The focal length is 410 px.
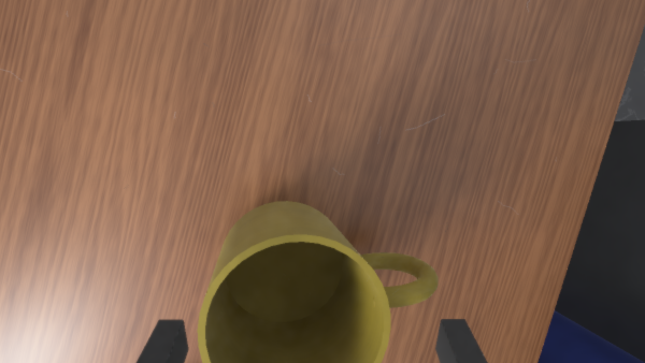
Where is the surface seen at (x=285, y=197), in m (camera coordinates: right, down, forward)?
(-0.023, 0.010, 0.258)

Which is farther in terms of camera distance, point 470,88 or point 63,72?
point 470,88

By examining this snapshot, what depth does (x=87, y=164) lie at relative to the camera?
23.9cm

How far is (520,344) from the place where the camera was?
29.4cm

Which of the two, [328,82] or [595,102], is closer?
[328,82]

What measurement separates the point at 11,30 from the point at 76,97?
0.048 meters

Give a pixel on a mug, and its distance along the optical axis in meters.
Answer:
(300, 299), 0.262 meters

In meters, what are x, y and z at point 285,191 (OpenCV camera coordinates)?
(-0.023, 0.006, 0.258)

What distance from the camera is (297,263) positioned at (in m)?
0.259

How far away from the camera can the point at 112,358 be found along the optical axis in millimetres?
252

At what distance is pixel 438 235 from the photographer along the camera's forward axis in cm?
27.6

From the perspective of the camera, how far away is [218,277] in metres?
0.164

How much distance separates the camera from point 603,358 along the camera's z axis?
1.504ft

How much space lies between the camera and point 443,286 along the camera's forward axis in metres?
0.280

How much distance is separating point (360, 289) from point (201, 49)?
16.4cm

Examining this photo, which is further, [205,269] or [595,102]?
[595,102]

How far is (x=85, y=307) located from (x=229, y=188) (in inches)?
4.40

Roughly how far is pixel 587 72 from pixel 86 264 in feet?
1.129
